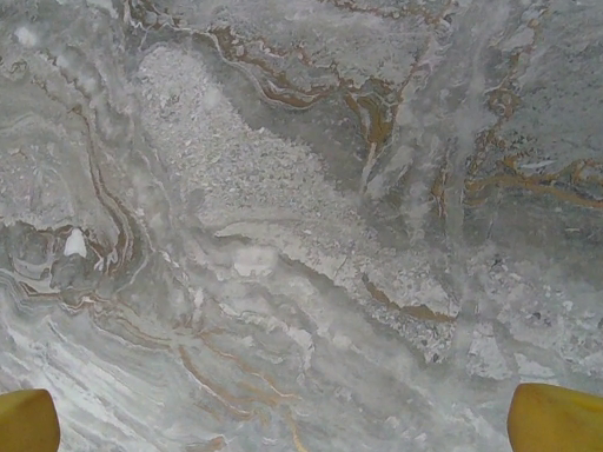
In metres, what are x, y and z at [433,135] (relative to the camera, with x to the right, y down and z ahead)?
(0.053, -0.036, 0.189)

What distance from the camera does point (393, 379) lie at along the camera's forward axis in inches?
7.16

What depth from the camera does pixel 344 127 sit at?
20.8cm

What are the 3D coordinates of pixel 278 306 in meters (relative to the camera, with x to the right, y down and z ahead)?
(-0.011, 0.037, 0.210)

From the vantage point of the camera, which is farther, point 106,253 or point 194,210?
point 106,253

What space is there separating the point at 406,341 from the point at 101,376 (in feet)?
0.575

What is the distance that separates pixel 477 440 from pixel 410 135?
4.70 inches

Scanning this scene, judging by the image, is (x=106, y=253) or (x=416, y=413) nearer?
(x=416, y=413)

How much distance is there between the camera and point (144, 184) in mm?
260

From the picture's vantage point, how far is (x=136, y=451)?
23.5cm

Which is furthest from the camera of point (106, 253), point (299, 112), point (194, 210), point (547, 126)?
point (106, 253)

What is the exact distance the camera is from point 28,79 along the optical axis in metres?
0.329

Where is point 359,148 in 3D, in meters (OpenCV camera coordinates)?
(0.025, -0.034, 0.203)

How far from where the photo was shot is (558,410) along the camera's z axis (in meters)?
0.080

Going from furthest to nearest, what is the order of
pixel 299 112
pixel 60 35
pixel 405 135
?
1. pixel 60 35
2. pixel 299 112
3. pixel 405 135

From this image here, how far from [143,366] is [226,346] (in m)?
0.056

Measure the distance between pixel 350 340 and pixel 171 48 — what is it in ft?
0.634

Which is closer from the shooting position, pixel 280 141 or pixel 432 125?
pixel 432 125

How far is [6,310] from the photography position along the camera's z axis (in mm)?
303

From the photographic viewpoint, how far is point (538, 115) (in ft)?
0.567

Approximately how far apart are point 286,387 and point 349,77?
0.142 m

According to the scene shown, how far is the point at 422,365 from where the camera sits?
0.178m

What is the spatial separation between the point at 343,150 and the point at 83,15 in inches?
8.91
